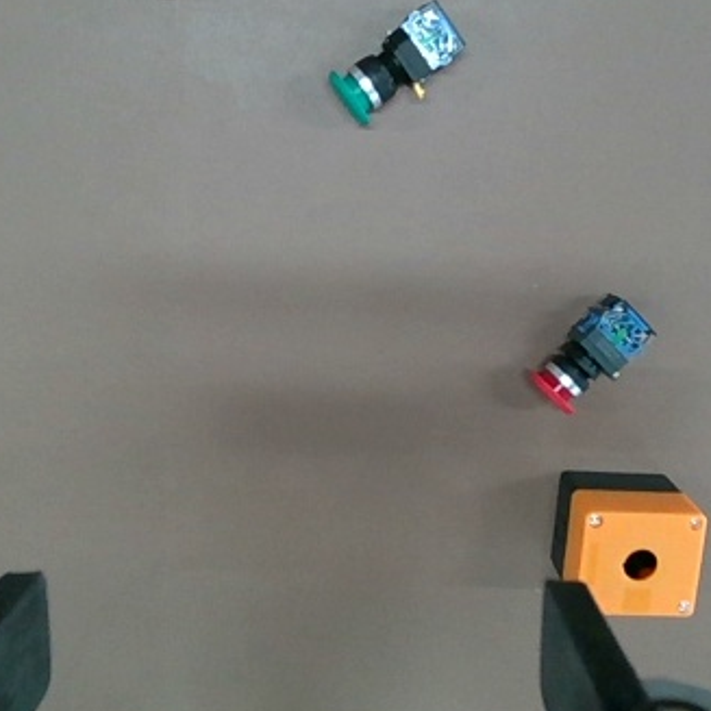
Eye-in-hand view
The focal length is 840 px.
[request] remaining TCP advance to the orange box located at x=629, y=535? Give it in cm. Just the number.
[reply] 34.3
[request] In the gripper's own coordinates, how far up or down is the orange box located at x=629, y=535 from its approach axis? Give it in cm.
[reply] 13.4 down
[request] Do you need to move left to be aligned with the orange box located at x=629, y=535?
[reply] no
